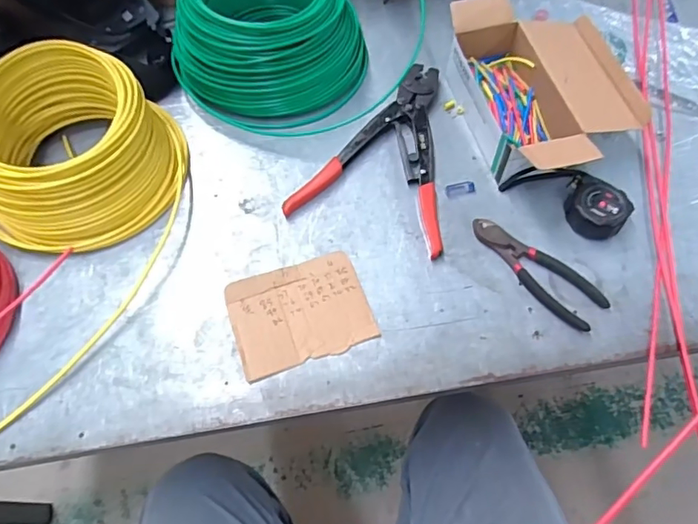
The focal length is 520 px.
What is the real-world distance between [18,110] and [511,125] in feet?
1.802

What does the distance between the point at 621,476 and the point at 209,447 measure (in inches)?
32.30

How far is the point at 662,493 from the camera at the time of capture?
3.165 feet

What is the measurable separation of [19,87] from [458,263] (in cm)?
50.2

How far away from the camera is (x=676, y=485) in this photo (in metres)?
0.966

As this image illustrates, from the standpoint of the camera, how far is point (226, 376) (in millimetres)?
498

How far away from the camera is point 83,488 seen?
1.035 meters

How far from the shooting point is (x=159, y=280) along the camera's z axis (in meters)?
0.545

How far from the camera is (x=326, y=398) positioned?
0.485m

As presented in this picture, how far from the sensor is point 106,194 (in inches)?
21.60

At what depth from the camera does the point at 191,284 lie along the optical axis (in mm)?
539

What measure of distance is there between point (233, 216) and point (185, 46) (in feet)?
0.710

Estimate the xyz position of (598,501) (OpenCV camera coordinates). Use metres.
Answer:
(0.494, 0.473, 0.995)

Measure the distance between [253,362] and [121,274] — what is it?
6.82 inches

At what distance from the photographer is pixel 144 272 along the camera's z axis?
1.805 feet

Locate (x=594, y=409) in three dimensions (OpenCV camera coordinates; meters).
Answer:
(0.517, 0.310, 1.060)

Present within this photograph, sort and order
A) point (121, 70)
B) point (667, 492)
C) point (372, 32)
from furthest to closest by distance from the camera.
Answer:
point (667, 492), point (372, 32), point (121, 70)

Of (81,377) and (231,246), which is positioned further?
(231,246)

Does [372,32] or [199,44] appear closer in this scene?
[199,44]

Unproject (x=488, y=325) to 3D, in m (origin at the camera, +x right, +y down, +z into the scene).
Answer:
(0.139, 0.063, 0.507)

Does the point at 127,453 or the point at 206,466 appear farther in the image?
the point at 127,453

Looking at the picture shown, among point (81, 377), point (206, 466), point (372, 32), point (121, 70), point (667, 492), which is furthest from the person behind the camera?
point (667, 492)

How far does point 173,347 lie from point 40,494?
2.596 feet
